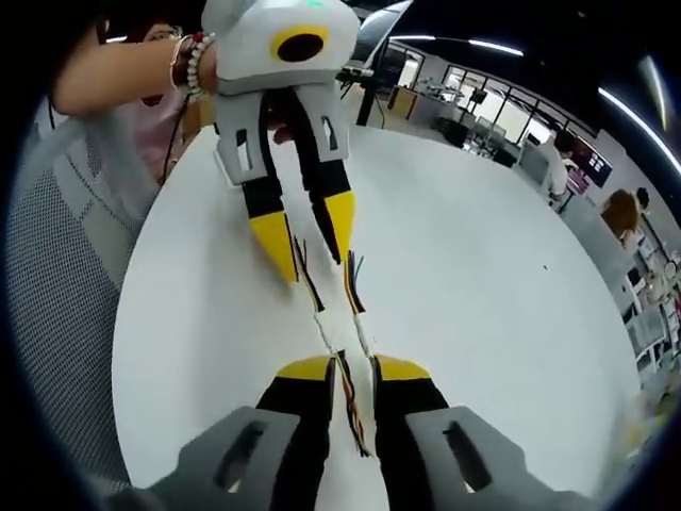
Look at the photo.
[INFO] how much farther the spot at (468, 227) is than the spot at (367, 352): 15.4 cm.
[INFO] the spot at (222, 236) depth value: 19.3 cm.
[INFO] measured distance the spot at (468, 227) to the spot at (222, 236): 32.2 cm.
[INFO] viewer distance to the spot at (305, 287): 17.9 cm.
